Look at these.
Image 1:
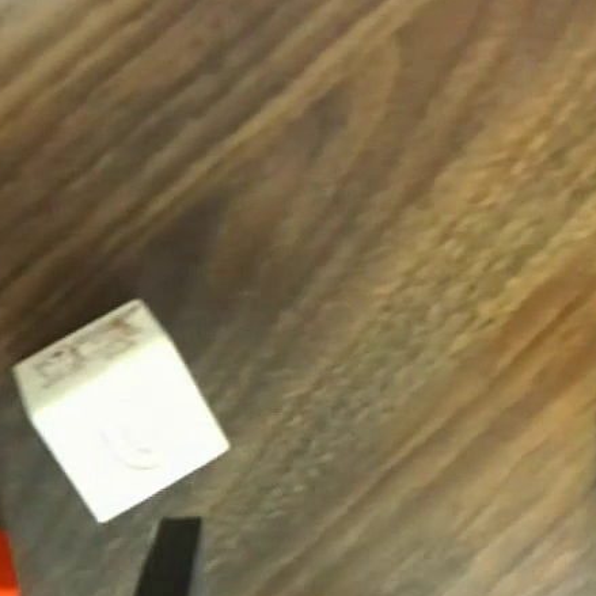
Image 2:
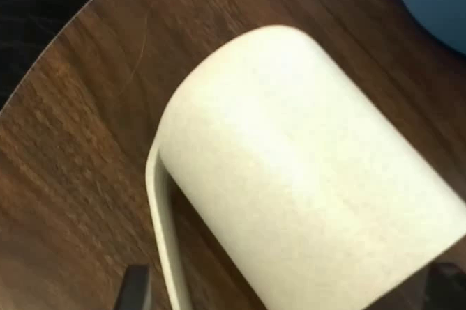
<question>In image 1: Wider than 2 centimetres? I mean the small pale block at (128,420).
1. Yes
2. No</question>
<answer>1.</answer>
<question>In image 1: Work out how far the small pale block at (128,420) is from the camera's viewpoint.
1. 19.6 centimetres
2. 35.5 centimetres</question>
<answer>1.</answer>
